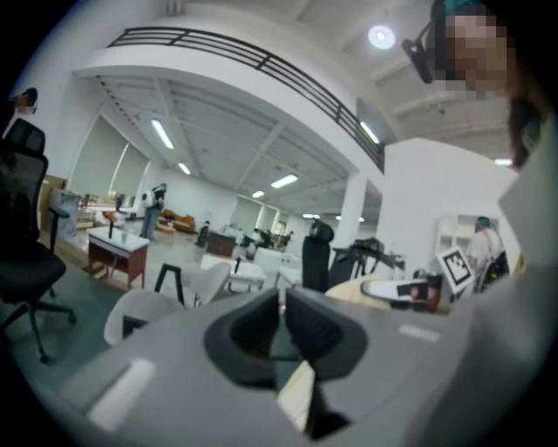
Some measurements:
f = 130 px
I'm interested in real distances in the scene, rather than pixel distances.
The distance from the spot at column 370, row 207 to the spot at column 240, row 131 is 3.63m.
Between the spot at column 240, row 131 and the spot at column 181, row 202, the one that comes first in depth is the spot at column 240, row 131.
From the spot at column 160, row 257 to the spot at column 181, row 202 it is 3.34m.
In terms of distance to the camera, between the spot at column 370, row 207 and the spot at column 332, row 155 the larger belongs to the spot at column 370, row 207.
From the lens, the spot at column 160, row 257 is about 2.18m away.
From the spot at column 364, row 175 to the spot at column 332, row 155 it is 0.72m.
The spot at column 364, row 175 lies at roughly 1.97m from the camera.
